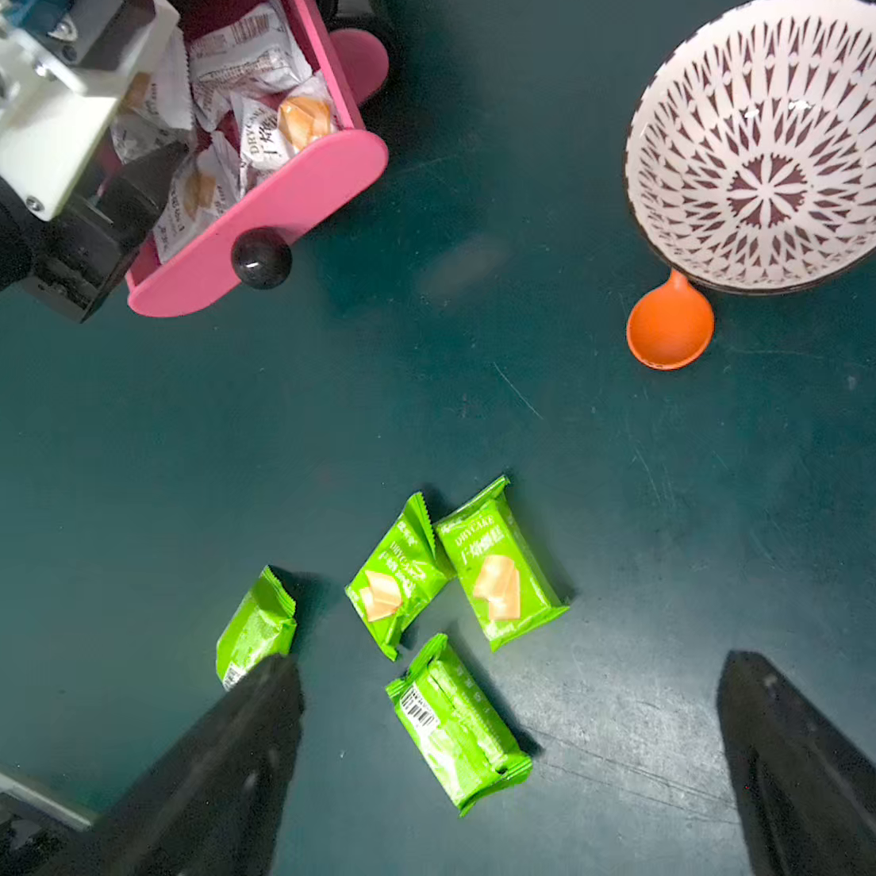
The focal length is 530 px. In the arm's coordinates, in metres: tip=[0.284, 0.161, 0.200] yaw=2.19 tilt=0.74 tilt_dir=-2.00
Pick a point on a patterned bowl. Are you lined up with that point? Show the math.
Patterned bowl: at (786, 124)
Spot straight below the gripper: (655, 560)
Offset right in the image ~ 0.070 m
Offset up in the image ~ 0.188 m
Image right, in the arm's axes = (cos(yaw), sin(yaw)) = (cos(2.19), sin(2.19)) = (-0.580, 0.814)
Image up, in the arm's axes = (-sin(yaw), cos(yaw)) = (-0.814, -0.580)
Move = offset right * image right + offset up * image up = 0.070 * (-0.580, 0.814) + 0.188 * (-0.814, -0.580) = (-0.194, -0.052) m
Goal = tip + move = (0.284, 0.161) + (-0.194, -0.052) = (0.090, 0.109) m
Length of the move = sqrt((-0.194)**2 + (-0.052)**2) = 0.201 m
Lined up (within 0.02 m)? 0.201 >= 0.02, so no
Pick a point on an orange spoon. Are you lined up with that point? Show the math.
Orange spoon: at (670, 328)
Spot straight below the gripper: (655, 560)
Offset right in the image ~ 0.013 m
Offset up in the image ~ 0.108 m
Image right, in the arm's axes = (cos(yaw), sin(yaw)) = (cos(2.19), sin(2.19)) = (-0.580, 0.814)
Image up, in the arm's axes = (-sin(yaw), cos(yaw)) = (-0.814, -0.580)
Move = offset right * image right + offset up * image up = 0.013 * (-0.580, 0.814) + 0.108 * (-0.814, -0.580) = (-0.095, -0.052) m
Goal = tip + move = (0.284, 0.161) + (-0.095, -0.052) = (0.189, 0.109) m
Length of the move = sqrt((-0.095)**2 + (-0.052)**2) = 0.108 m
Lined up (within 0.02 m)? 0.108 >= 0.02, so no
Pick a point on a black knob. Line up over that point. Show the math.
Black knob: at (263, 255)
Spot straight below the gripper: (655, 560)
Offset right in the image ~ -0.178 m
Offset up in the image ~ 0.143 m
Image right, in the arm's axes = (cos(yaw), sin(yaw)) = (cos(2.19), sin(2.19)) = (-0.580, 0.814)
Image up, in the arm's axes = (-sin(yaw), cos(yaw)) = (-0.814, -0.580)
Move = offset right * image right + offset up * image up = -0.178 * (-0.580, 0.814) + 0.143 * (-0.814, -0.580) = (-0.013, -0.228) m
Goal = tip + move = (0.284, 0.161) + (-0.013, -0.228) = (0.271, -0.067) m
Length of the move = sqrt((-0.013)**2 + (-0.228)**2) = 0.228 m
Lined up already (within 0.02 m)? 0.228 >= 0.02, so no
